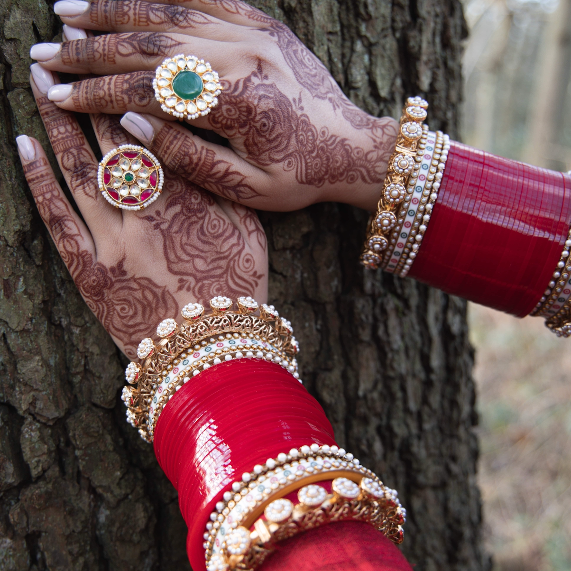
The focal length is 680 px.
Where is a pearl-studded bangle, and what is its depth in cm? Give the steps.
Location: (202, 344)
Opposite edges: (123, 391), (277, 315)
Span in the image = √((277 - 123)² + (391 - 315)²) = 172 px
True span ≈ 7.5 cm
Depth = focal length × true span / span in the image = 680 × 7.5 / 172 = 29.7 cm
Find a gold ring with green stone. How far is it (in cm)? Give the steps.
Location: (187, 87)
Opposite edges: (156, 70), (217, 103)
Span in the image = √((217 - 156)² + (103 - 70)²) = 69 px
True span ≈ 3.0 cm
Depth = focal length × true span / span in the image = 680 × 3.0 / 69 = 29.6 cm
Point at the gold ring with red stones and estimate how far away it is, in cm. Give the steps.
Location: (130, 178)
Opposite edges: (103, 157), (157, 198)
Span in the image = √((157 - 103)² + (198 - 157)²) = 68 px
True span ≈ 3.0 cm
Depth = focal length × true span / span in the image = 680 × 3.0 / 68 = 30.0 cm
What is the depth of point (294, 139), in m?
0.310
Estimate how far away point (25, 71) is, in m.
0.311
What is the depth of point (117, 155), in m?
0.301
